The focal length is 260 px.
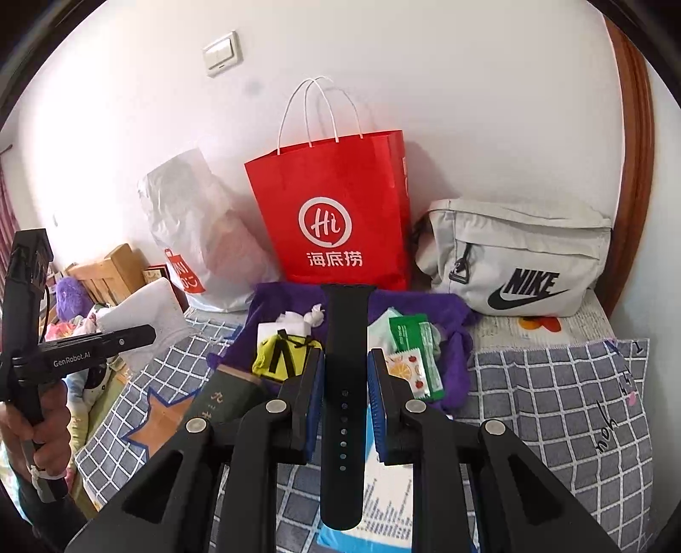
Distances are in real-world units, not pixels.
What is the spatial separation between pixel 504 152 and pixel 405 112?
0.182 metres

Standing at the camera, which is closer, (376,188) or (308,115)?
(376,188)

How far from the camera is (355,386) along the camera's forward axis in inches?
4.60

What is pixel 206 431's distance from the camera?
6.3 centimetres

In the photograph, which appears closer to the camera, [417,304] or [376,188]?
[376,188]

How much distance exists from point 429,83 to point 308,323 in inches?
17.18

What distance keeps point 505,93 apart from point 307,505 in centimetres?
63.9

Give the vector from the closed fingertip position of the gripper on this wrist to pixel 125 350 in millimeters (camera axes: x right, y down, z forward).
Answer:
(-188, 15, 30)

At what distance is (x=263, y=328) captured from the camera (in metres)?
0.382

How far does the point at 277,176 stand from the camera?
0.358 m

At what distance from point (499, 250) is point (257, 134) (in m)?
0.474

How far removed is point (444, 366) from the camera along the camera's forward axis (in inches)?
12.15

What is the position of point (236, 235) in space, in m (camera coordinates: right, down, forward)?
(-0.199, -0.097, 0.439)

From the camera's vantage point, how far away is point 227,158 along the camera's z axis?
1.542 feet

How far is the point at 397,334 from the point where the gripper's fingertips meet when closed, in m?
0.224

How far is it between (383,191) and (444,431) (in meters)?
0.319

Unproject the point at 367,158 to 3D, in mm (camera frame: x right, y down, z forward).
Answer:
(27, -171, 310)

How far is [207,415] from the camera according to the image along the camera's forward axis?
0.256 meters

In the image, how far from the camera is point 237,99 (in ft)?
1.256

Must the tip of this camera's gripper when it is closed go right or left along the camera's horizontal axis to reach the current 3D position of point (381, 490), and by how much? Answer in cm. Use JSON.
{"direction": "right", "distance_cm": 2.9}

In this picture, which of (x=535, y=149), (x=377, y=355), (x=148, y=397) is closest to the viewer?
(x=377, y=355)

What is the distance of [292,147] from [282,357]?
358 mm

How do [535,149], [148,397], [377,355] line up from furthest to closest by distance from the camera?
[148,397]
[535,149]
[377,355]

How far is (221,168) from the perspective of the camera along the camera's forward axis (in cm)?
48.7

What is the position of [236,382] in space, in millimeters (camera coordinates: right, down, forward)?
(-137, 116, 293)

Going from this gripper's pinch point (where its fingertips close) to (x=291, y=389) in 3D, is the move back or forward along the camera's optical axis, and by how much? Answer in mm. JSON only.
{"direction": "back", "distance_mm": 39}
